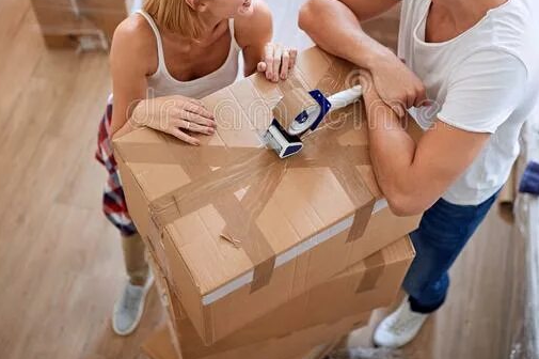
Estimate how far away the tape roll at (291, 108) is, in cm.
118.8
